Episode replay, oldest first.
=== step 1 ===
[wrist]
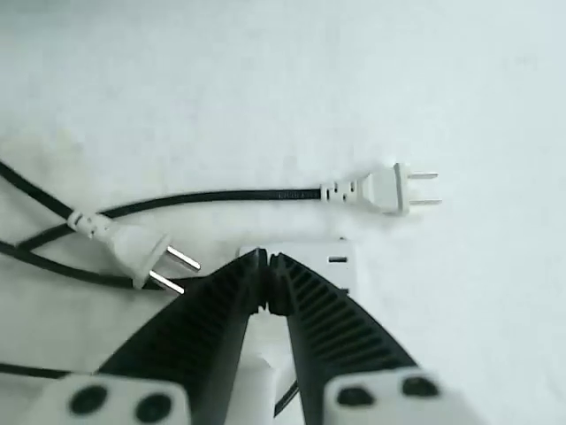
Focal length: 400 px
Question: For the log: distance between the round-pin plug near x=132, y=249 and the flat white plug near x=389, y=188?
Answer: 0.114 m.

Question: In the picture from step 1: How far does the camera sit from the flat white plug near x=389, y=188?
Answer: 0.181 m.

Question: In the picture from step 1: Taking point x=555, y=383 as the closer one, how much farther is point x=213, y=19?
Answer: 0.035 m.

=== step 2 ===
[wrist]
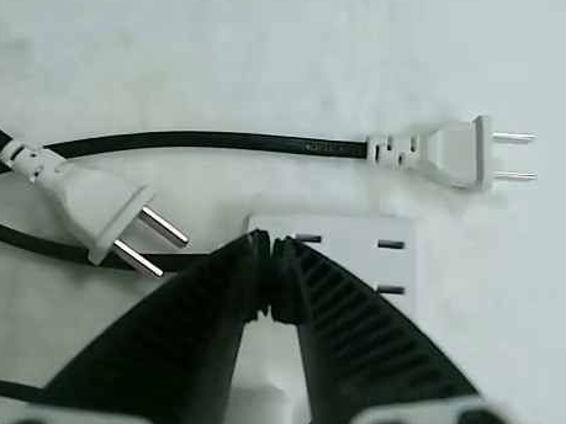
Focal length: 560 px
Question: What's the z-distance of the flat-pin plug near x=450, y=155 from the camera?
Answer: 0.174 m.

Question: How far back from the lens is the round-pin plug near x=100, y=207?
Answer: 0.149 m.

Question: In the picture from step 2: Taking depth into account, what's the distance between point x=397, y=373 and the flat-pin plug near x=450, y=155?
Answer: 0.101 m.

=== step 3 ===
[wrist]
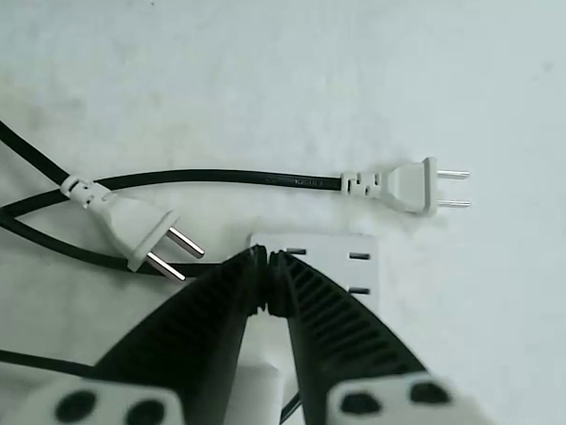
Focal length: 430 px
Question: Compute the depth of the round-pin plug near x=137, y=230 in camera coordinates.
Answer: 0.148 m.

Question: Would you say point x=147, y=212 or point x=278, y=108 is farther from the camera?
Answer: Point x=278, y=108.

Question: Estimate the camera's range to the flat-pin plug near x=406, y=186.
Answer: 0.176 m.

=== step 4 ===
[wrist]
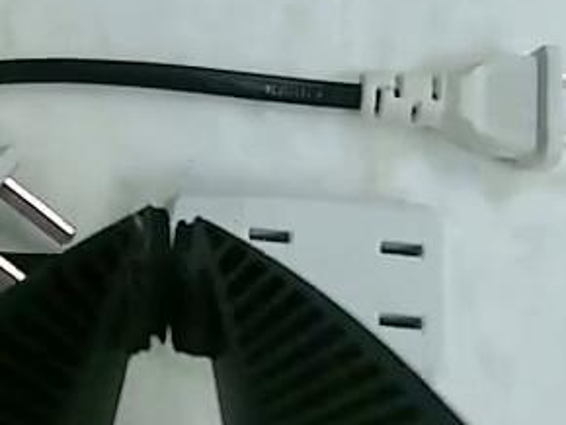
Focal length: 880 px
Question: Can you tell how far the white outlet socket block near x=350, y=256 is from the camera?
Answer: 0.153 m.

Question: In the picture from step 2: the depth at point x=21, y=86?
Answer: 0.169 m.

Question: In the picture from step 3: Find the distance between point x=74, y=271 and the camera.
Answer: 0.156 m.

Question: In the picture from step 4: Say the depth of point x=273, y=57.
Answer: 0.178 m.

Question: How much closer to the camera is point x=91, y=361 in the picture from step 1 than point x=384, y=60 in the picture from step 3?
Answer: 0.040 m.

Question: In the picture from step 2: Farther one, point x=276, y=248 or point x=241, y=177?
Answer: Point x=241, y=177.

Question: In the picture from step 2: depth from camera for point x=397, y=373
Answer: 0.090 m.

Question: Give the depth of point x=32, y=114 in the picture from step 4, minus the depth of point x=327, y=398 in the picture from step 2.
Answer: 0.073 m.

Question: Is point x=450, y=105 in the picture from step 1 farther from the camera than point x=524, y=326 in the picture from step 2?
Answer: Yes.

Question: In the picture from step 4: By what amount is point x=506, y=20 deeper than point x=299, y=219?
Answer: 0.040 m.

